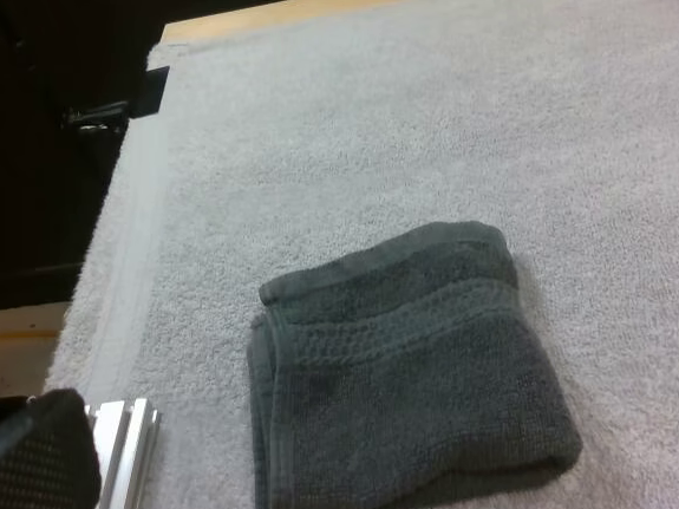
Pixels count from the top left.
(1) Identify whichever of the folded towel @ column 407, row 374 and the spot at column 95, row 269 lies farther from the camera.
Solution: That's the spot at column 95, row 269.
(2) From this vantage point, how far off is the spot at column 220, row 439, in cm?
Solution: Maybe 35.9 cm.
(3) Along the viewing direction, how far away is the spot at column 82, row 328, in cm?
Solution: Estimated at 43.5 cm.
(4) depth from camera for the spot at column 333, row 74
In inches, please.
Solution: It's 22.5 in away.
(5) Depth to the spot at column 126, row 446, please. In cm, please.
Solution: Estimated at 35.8 cm.
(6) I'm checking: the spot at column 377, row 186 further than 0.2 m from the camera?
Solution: Yes.
